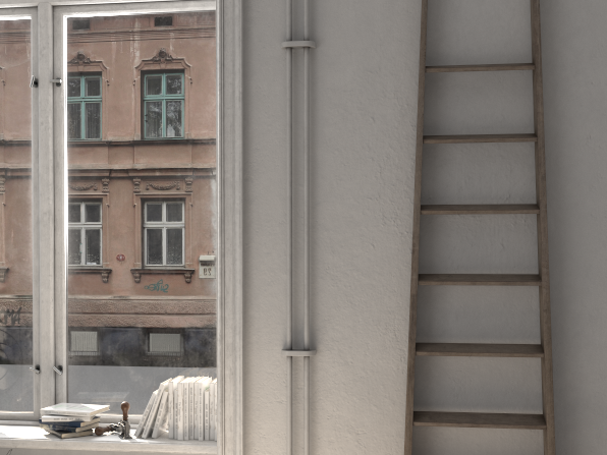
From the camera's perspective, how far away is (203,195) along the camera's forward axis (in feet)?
13.1

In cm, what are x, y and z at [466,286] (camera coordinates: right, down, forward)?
(60, 22, 335)

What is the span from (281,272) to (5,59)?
173cm

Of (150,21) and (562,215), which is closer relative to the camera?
(562,215)

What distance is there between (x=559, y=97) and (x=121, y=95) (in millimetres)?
1900

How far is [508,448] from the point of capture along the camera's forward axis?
332 centimetres

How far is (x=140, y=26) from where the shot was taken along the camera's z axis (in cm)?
406

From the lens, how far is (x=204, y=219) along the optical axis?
158 inches

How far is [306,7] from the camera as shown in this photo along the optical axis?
341 cm

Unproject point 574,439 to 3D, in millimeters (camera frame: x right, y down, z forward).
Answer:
(990, 774, 3296)

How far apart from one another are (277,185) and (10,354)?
5.23ft

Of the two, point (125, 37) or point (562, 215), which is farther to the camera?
point (125, 37)

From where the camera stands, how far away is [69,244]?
408 cm

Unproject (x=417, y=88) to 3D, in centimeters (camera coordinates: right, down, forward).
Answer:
(42, -52, 339)

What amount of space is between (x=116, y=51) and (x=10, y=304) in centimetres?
125

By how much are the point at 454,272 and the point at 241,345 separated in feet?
2.77

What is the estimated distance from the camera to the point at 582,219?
10.9 ft

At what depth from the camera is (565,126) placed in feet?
10.9

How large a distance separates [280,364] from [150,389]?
861 mm

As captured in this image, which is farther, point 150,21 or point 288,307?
point 150,21

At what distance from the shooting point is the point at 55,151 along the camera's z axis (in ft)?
13.4
